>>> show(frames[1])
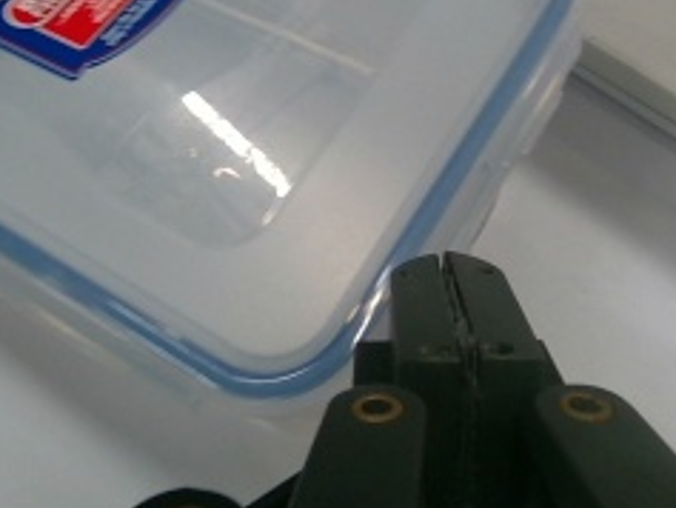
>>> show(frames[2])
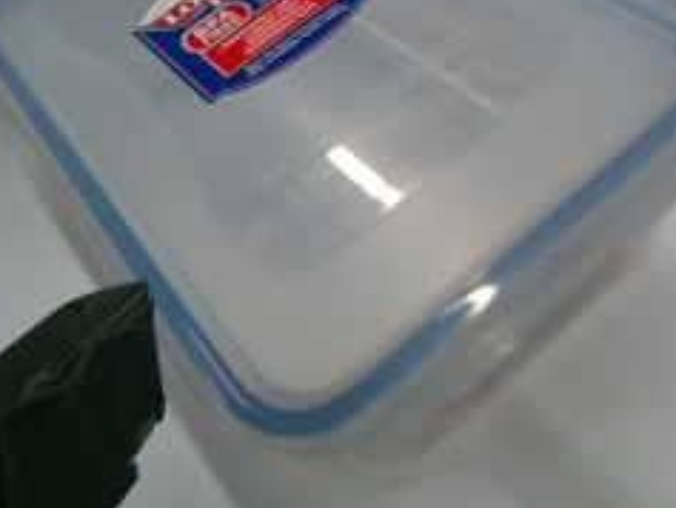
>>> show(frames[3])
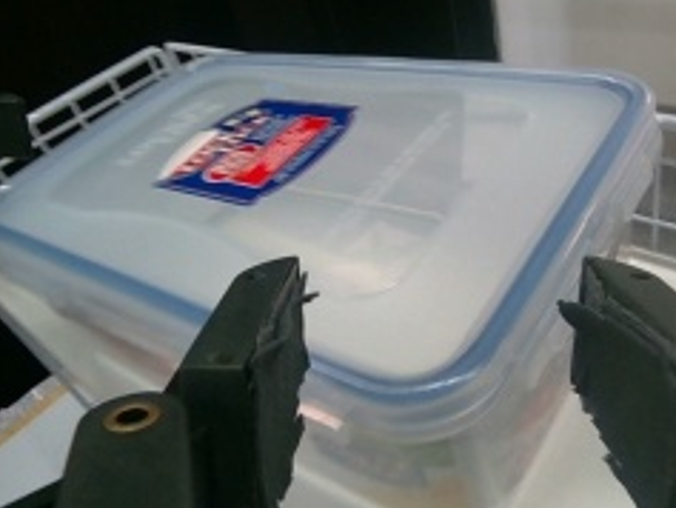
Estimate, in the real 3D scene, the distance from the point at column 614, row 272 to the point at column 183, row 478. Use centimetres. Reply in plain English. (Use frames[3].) The estimated distance from the point at column 183, row 478 to the point at column 614, row 272 is 7.1 centimeters.
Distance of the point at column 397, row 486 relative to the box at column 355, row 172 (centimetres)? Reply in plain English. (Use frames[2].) The straight-line distance between the box at column 355, row 172 and the point at column 397, row 486 is 8.3 centimeters.
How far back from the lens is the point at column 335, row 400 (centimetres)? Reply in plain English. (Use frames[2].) Looking through the camera, the point at column 335, row 400 is about 10.3 centimeters away.
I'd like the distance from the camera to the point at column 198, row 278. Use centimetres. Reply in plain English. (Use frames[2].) The depth of the point at column 198, row 278 is 12.3 centimeters.
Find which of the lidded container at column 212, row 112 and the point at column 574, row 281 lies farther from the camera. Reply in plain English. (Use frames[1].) Depth comparison of the lidded container at column 212, row 112 and the point at column 574, row 281: the farther is the lidded container at column 212, row 112.
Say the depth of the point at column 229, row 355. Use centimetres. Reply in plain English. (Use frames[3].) The z-distance from the camera to the point at column 229, row 355 is 7.6 centimeters.
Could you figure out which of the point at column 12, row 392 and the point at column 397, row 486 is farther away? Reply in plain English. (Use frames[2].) Of the point at column 12, row 392 and the point at column 397, row 486, the one with the larger depth is the point at column 397, row 486.
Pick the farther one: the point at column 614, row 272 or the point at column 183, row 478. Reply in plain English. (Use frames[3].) Of the point at column 614, row 272 and the point at column 183, row 478, the one farther from the camera is the point at column 614, row 272.
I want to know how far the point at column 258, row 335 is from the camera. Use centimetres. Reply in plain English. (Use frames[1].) In camera coordinates, the point at column 258, row 335 has a depth of 17.1 centimeters.
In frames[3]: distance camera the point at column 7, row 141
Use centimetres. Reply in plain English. The distance from the camera to the point at column 7, row 141 is 25.1 centimeters.
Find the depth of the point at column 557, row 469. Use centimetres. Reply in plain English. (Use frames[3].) The point at column 557, row 469 lies at roughly 34.5 centimeters from the camera.
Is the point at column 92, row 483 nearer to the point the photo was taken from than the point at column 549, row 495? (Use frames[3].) Yep
